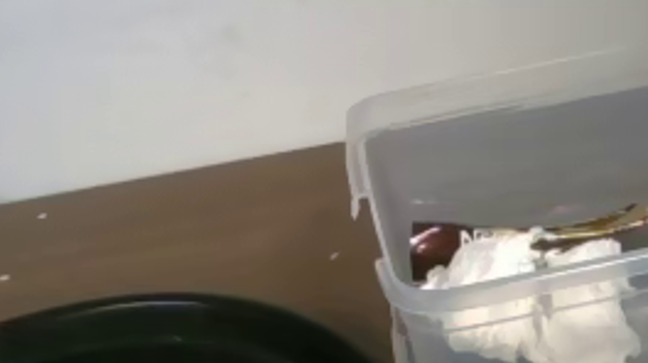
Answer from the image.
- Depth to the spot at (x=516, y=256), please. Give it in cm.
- Somewhere near 35.0 cm.
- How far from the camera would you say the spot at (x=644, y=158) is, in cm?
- 42.3 cm.
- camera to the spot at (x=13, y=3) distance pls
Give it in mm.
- Estimated at 595 mm.
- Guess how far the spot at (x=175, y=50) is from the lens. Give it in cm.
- Maybe 61.0 cm.
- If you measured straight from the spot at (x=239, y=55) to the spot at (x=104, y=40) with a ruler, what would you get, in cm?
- 9.8 cm
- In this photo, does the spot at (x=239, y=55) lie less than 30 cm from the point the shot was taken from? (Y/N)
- N
